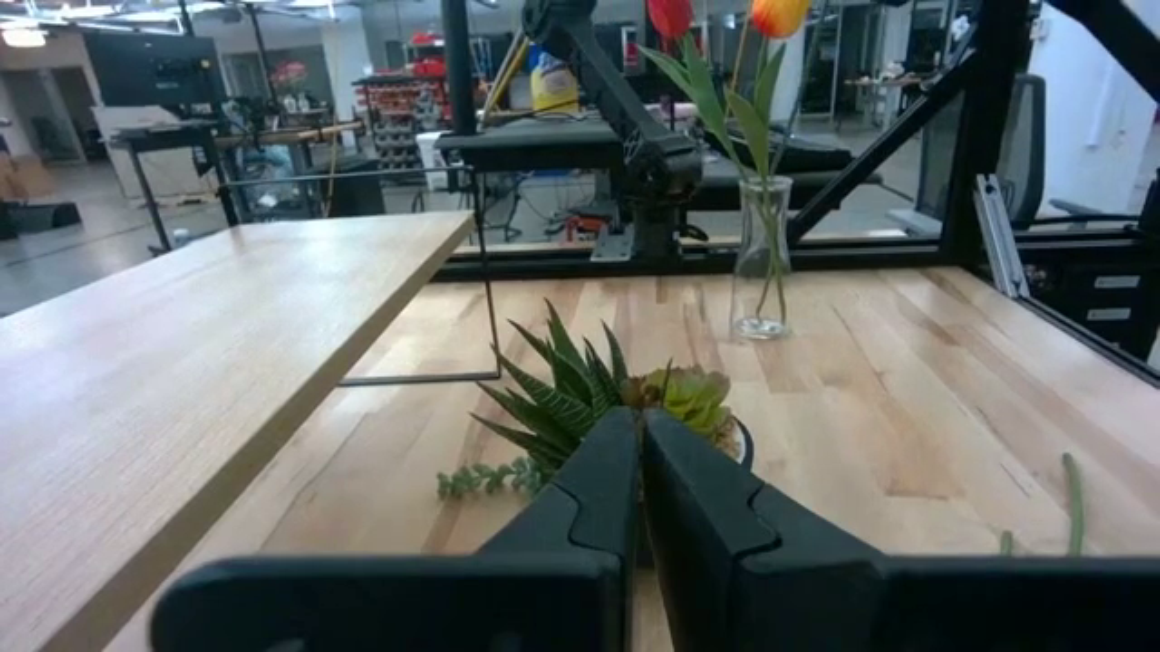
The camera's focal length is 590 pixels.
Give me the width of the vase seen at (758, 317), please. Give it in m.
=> 0.044 m
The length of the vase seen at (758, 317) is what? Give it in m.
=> 0.148 m
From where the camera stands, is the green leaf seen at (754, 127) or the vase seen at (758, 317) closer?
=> the green leaf
